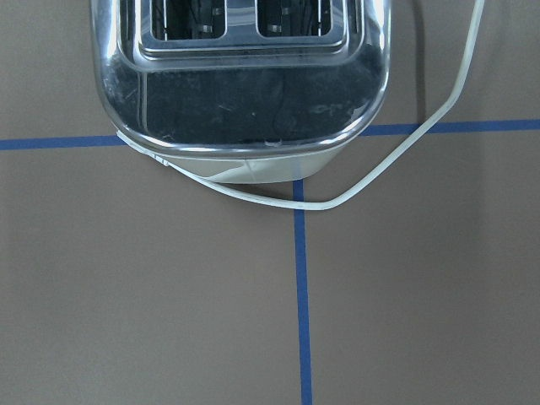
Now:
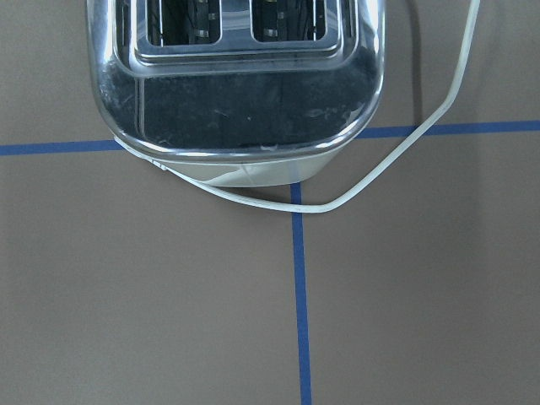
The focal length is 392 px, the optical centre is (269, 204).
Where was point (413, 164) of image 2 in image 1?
[415, 162]
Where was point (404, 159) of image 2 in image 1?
[407, 157]
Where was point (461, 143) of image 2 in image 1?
[465, 145]
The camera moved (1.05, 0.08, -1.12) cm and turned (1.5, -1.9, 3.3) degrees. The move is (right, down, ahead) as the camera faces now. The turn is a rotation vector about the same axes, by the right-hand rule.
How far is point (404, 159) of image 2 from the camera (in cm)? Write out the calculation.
In image 1: (407, 157)
Lens distortion: small
With the camera's turn undone = (407, 157) rotated by (-1.5, 1.9, -3.3) degrees = (419, 159)
Shift in x = 419 - 404 = 15 px
Pixels from centre = 419 - 269 = 150 px
Depth = (focal length · move right - pixels from centre · move ahead) / shift = (392 · 1.05 - 150 · (-1.12)) / 15 = (411.6 - (-168)) / 15 = 579.6 / 15 = 38.6 cm
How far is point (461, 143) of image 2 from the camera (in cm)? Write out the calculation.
In image 1: (465, 145)
Lens distortion: small
With the camera's turn undone = (465, 145) rotated by (-1.5, 1.9, -3.3) degrees = (477, 143)
Shift in x = 477 - 461 = 16 px
Pixels from centre = 477 - 269 = 208 px
Depth = (focal length · move right - pixels from centre · move ahead) / shift = (392 · 1.05 - 208 · (-1.12)) / 16 = (411.6 - (-232.96)) / 16 = 644.56 / 16 = 40.3 cm
